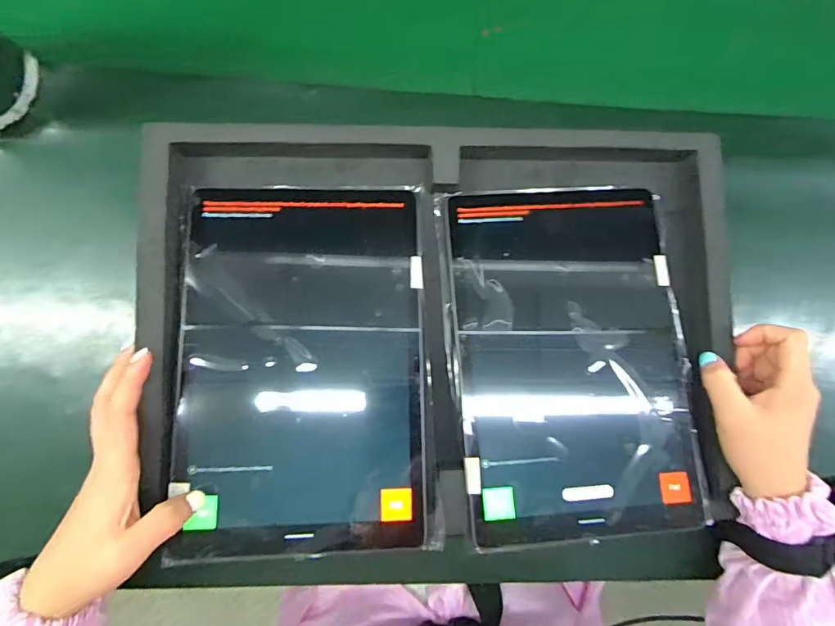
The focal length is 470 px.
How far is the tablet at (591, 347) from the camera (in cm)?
34.4
